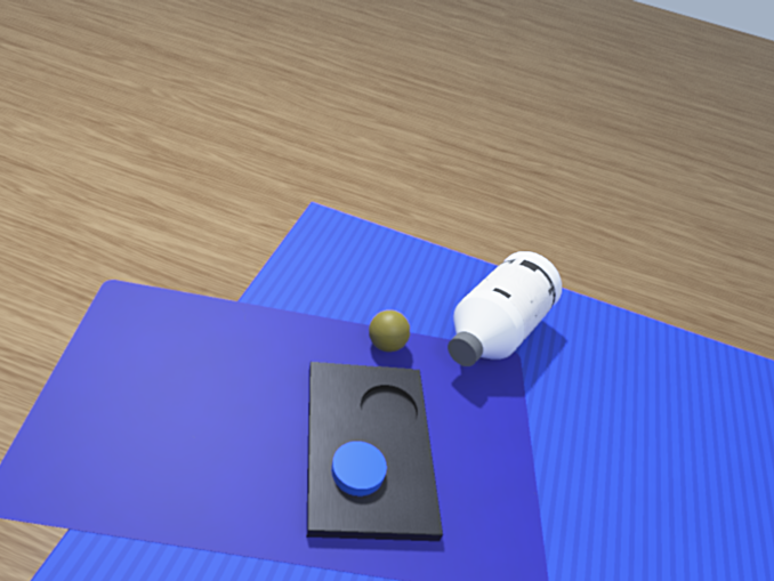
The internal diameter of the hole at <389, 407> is 5.1 centimetres.
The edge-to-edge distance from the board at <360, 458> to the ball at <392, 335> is 1.8 centimetres.
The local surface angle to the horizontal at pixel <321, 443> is 0 deg.
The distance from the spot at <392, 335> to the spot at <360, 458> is 13.0 centimetres.
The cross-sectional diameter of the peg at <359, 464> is 4.2 centimetres.
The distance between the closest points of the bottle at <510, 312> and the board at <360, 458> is 3.1 centimetres.
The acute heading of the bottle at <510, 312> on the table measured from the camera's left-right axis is 54 deg.
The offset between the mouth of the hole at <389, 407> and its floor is 0.6 centimetres.
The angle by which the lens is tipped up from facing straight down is 49 deg.
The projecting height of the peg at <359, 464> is 1.0 centimetres.
